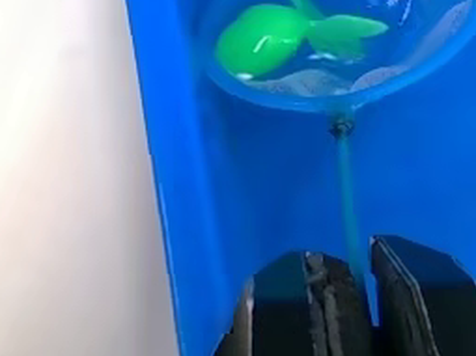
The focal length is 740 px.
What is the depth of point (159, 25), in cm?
15.1
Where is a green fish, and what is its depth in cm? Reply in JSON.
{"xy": [266, 34], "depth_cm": 18.1}
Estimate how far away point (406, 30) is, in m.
0.181
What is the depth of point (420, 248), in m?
0.083
